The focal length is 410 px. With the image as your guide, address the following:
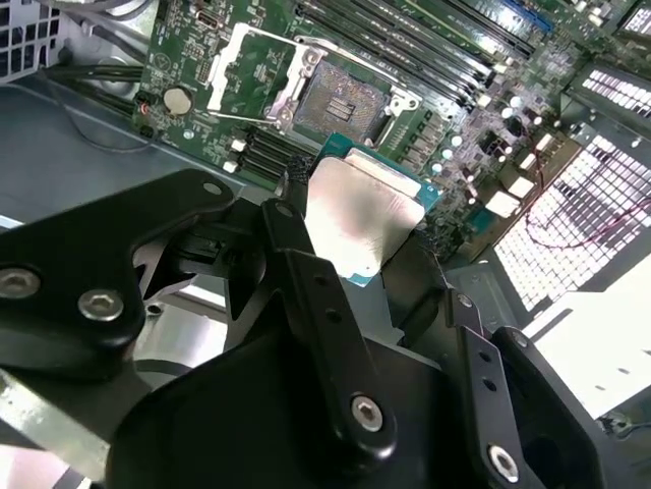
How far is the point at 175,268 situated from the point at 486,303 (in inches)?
9.92

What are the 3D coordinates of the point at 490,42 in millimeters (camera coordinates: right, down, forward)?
(115, -138, 276)

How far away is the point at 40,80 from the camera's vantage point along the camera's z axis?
29.9 centimetres

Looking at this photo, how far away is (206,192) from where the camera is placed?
103 millimetres

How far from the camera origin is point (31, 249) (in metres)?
0.068

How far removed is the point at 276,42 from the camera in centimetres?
28.3

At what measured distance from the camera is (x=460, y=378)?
0.270 feet

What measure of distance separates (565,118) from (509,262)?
117 mm

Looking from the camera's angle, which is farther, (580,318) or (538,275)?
(538,275)

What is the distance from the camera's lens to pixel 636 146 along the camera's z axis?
24.6 centimetres

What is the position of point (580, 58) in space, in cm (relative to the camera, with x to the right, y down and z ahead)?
(18.2, -13.1, 28.4)

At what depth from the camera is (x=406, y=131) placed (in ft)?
1.044

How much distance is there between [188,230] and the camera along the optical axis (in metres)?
0.097

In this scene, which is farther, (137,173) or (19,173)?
(137,173)

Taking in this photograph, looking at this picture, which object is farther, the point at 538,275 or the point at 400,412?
the point at 538,275

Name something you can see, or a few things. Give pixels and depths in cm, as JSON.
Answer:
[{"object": "cpu cover", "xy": [222, 69], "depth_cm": 25.0}]

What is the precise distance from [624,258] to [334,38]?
0.228 meters

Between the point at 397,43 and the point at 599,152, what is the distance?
0.157m
